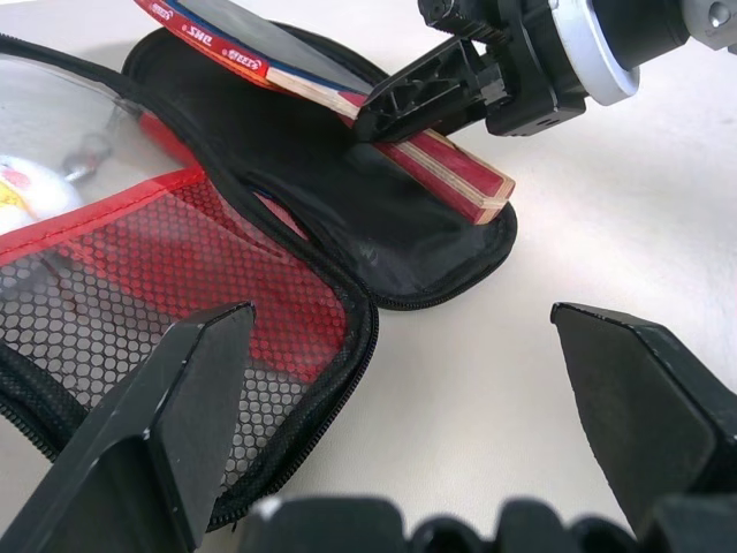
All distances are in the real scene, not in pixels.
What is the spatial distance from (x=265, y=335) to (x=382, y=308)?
5.3cm

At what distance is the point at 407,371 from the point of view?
183mm

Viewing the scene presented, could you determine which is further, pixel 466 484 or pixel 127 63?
pixel 127 63

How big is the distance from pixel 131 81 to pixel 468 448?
0.830 ft

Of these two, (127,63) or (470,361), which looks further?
(127,63)

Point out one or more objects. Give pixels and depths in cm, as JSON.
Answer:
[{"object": "case", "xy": [380, 232], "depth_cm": 22.3}]

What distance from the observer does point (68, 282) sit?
15.0cm

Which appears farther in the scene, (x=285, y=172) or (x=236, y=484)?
(x=285, y=172)

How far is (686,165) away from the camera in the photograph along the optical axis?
33.1 centimetres

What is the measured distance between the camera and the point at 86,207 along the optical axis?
172 mm

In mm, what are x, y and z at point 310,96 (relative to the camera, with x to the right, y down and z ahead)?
(-28, -86, 215)

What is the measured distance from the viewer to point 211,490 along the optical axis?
75 mm

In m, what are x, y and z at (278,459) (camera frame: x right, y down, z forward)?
(-0.028, 0.056, 0.140)

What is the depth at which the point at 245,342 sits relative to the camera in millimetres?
101

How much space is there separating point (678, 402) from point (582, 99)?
0.13 metres

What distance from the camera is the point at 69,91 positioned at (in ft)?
0.80

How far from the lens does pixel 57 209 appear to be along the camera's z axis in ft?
0.56

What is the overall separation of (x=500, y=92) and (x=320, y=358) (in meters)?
0.12
